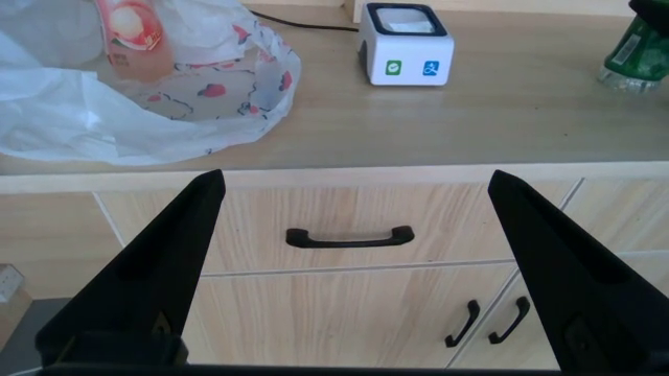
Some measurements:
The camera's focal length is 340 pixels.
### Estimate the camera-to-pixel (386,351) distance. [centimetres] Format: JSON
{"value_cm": 55.1}

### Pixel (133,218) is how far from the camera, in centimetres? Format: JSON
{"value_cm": 30.0}

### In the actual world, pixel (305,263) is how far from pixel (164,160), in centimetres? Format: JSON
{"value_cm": 17.6}

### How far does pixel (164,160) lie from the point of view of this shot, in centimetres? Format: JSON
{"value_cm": 25.6}

